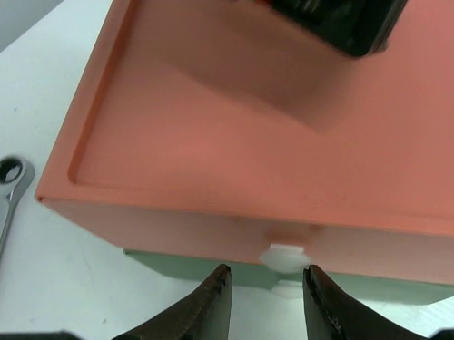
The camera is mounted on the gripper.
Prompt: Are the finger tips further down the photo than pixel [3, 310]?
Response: Nope.

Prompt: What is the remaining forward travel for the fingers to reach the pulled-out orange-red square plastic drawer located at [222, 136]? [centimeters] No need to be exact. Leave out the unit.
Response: 3

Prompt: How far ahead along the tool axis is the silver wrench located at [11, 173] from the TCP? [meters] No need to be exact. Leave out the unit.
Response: 0.15

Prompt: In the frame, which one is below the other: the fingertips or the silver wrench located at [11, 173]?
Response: The fingertips.

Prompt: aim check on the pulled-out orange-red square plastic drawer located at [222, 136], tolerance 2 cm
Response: Nope.

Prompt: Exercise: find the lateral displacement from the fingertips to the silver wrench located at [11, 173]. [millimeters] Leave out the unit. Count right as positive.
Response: -221

